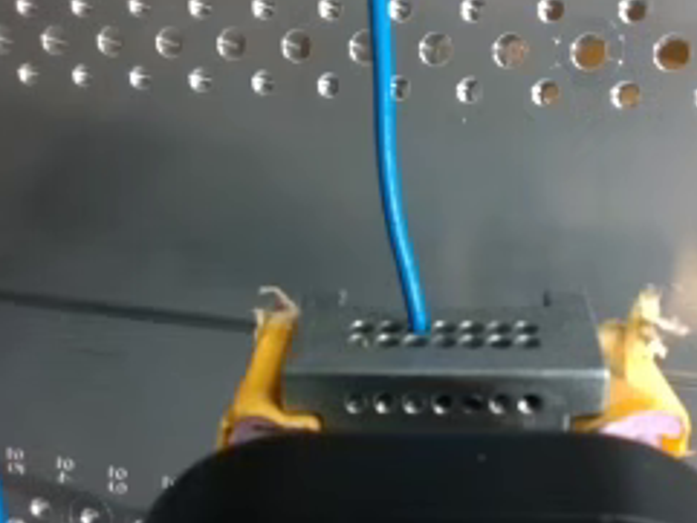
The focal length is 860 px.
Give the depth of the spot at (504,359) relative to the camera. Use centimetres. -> About 11.1 centimetres.
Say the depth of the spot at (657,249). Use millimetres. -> About 214 millimetres.
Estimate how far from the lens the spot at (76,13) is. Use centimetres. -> About 27.7 centimetres.
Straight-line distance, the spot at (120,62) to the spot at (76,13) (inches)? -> About 0.8 inches.
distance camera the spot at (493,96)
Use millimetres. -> About 228 millimetres.
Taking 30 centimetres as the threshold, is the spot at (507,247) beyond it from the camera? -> No.
